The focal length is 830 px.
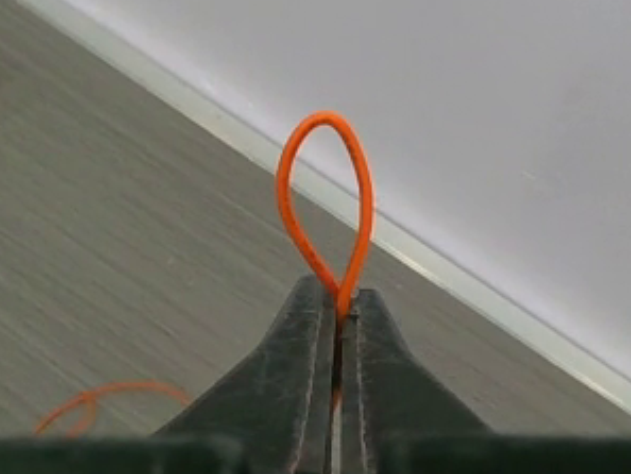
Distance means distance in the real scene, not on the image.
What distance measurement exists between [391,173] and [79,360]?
9.87 inches

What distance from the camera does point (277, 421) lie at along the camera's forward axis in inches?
3.39

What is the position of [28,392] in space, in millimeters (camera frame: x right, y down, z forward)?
(-168, 90, 498)

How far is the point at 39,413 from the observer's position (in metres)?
0.492

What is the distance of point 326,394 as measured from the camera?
9.6 centimetres

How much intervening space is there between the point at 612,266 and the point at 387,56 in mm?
204

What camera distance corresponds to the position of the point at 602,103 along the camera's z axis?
1.547 ft

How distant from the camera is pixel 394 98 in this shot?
0.559m

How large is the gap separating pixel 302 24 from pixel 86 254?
0.211 meters

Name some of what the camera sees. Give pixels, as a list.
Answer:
- orange cable (326,120)

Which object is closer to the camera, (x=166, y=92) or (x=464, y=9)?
(x=464, y=9)

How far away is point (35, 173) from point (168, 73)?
0.454 feet

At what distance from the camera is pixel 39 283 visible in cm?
53.7

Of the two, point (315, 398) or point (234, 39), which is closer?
point (315, 398)

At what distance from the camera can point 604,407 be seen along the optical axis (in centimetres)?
57.6

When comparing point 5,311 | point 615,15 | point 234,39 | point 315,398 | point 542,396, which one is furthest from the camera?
point 234,39

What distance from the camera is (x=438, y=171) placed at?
579 mm

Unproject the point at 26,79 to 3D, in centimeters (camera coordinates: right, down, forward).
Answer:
(-21.5, -11.8, 62.4)
